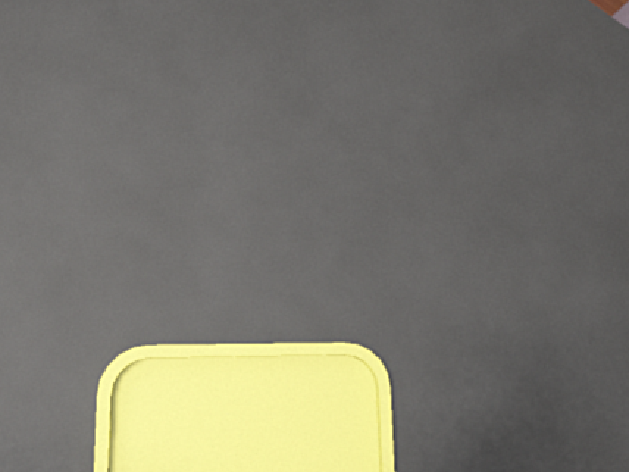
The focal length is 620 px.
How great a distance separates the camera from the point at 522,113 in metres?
0.49

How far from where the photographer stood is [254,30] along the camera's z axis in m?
0.47

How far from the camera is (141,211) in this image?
16.57 inches

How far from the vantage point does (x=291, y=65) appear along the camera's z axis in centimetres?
46.8

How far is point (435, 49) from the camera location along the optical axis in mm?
495

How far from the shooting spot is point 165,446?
38.4 cm

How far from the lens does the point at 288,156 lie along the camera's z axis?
1.477 feet

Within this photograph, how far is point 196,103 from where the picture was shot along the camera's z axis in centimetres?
44.7

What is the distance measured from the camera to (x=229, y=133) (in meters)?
0.45
